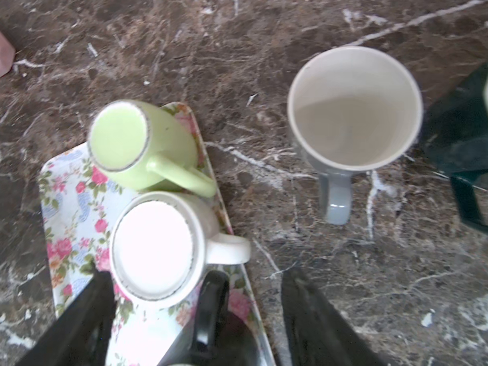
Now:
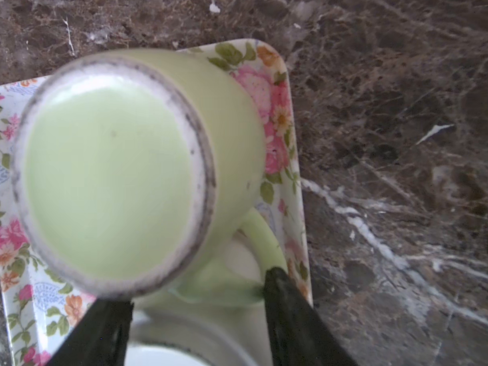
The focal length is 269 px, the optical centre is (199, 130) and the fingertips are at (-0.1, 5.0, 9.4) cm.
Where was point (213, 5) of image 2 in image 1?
[145, 81]
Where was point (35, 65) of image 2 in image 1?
[62, 139]
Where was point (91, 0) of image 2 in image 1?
[88, 98]
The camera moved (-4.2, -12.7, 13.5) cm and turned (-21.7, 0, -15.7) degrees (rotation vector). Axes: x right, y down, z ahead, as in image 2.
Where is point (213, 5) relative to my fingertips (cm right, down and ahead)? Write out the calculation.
Match in image 1: (145, 81)
Lens distortion: small
Without the rotation = (145, 81) rotated by (21.7, 0, 15.7) degrees = (169, -53)
Shift in y = -53 - 5 = -58 px
Pixels from centre = -53 - 130 = -183 px
Depth = (focal length × move down - pixels from centre × move ahead) / shift = (269 × (-12.7) - (-183) × 13.5) / (-58) = (-3416.3 - (-2470.5)) / (-58) = -945.8 / (-58) = 16.3 cm
Right of the camera ≈ 0.9 cm
Down from the camera ≈ -7.2 cm
Offset = (right, down, depth) - fingertips = (0.9, -7.2, 16.3) - (-0.1, 5.0, 9.4) = (1.0, -12.2, 6.9) cm
Would closing now pinch that exact spot? no
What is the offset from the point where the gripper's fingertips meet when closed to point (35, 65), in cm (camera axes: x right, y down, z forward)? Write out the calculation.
Match in image 1: (62, 139)
Lens distortion: small, but non-square pixels can throw off triangulation
Estimated depth ≈ 19.7 cm
Right of the camera ≈ -12.1 cm
Down from the camera ≈ -4.5 cm
Offset = (right, down, depth) - fingertips = (-12.1, -4.5, 19.7) - (-0.1, 5.0, 9.4) = (-12.0, -9.5, 10.3) cm
Would closing now pinch that exact spot? no
